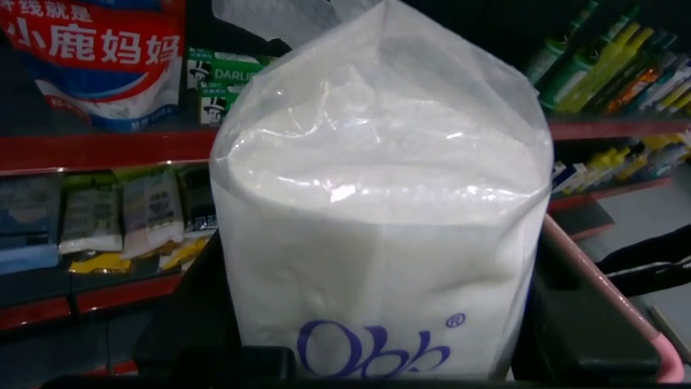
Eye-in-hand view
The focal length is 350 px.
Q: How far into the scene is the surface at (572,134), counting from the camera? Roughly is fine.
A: 30 in
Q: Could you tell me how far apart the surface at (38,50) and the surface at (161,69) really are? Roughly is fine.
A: 4 in
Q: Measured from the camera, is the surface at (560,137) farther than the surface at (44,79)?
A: Yes
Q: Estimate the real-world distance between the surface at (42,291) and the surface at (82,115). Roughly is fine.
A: 17 in
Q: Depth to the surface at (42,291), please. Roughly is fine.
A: 24 in
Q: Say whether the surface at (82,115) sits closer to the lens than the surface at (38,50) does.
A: No
